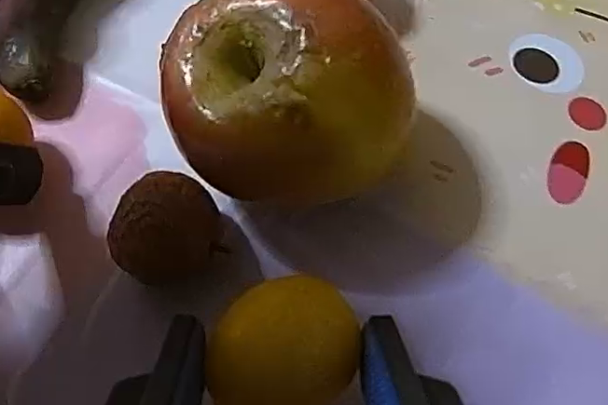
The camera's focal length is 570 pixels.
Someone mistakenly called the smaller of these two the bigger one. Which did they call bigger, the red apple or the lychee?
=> the lychee
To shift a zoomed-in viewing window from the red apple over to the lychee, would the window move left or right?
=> left
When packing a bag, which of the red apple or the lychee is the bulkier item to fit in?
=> the red apple
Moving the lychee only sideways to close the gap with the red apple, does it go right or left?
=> right
